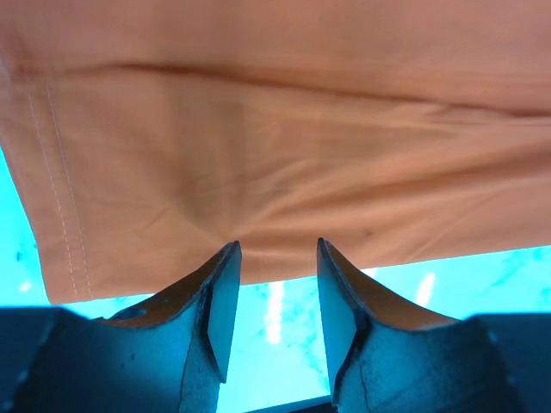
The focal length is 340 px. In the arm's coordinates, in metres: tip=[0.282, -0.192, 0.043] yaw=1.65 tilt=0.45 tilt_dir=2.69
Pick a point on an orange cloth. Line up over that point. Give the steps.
Orange cloth: pixel (173, 129)
Where the gripper would land: (262, 214)
Gap right in the image ≈ -0.038 m
Gap up in the image ≈ 0.048 m
Image right, in the arm's axes = (cos(yaw), sin(yaw)) = (cos(1.65), sin(1.65)) = (-0.079, 0.997)
Image up, in the arm's axes = (-sin(yaw), cos(yaw)) = (-0.997, -0.079)
Move = gap right × image right + gap up × image up = -0.038 × (-0.079, 0.997) + 0.048 × (-0.997, -0.079) = (-0.045, -0.042) m
New position = tip + move = (0.282, -0.192) + (-0.045, -0.042) = (0.237, -0.234) m
Distance to move = √((-0.045)² + (-0.042)²) = 0.062 m
Lined up before moving (within 0.02 m)? 0.062 ≥ 0.02, so no
